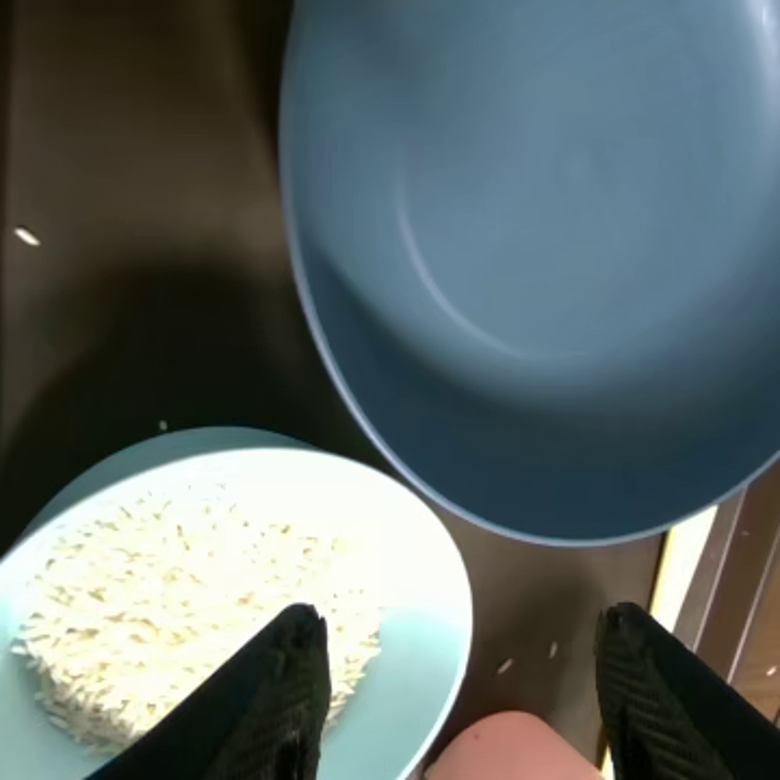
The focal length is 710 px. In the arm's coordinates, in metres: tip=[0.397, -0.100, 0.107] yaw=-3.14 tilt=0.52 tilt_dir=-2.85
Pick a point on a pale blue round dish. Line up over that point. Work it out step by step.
Pale blue round dish: at (603, 183)
Where the gripper would land: (293, 453)
Offset right in the picture ≈ 0.114 m
Offset up in the picture ≈ 0.057 m
Picture right, in the arm's axes = (cos(yaw), sin(yaw)) = (cos(-3.14), sin(-3.14)) = (-1.000, -0.002)
Picture up, in the arm's axes = (-sin(yaw), cos(yaw)) = (0.002, -1.000)
Move = offset right × picture right + offset up × picture up = 0.114 × (-1.000, -0.002) + 0.057 × (0.002, -1.000) = (-0.114, -0.057) m
New position = tip + move = (0.397, -0.100) + (-0.114, -0.057) = (0.283, -0.157) m
Length of the move = √((-0.114)² + (-0.057)²) = 0.127 m
Lined up before the move (within 0.02 m)? 0.127 ≥ 0.02, so no
